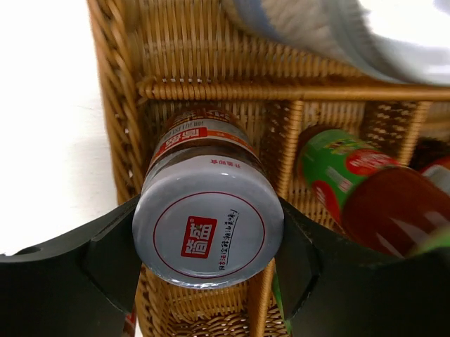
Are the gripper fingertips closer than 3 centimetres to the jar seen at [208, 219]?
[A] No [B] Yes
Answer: A
